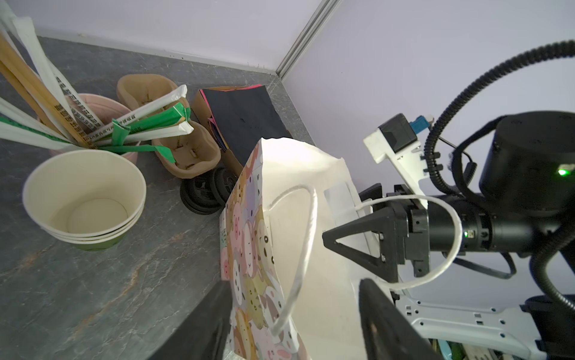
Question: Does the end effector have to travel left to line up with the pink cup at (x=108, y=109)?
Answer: Yes

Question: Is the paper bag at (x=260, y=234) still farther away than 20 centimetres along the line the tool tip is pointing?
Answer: No

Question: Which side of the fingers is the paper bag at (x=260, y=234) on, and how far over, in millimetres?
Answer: left by 28

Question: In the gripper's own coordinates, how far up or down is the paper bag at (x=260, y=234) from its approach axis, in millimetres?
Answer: down by 46

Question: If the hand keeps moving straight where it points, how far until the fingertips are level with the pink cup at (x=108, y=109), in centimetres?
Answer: 22.7

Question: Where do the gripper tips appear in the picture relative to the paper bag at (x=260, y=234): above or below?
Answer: Below

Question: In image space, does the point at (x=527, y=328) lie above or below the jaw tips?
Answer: Below

